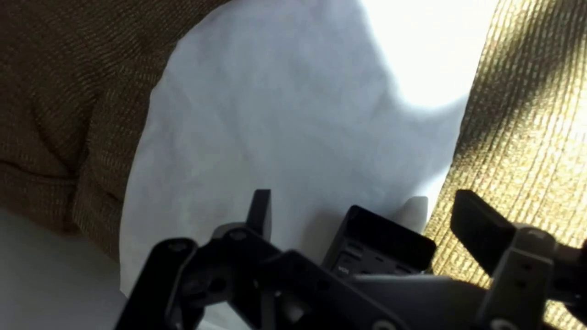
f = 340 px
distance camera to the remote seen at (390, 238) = 17.1 cm
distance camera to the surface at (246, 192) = 20.6 cm
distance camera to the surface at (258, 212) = 13.2 cm
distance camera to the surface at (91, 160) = 25.6 cm
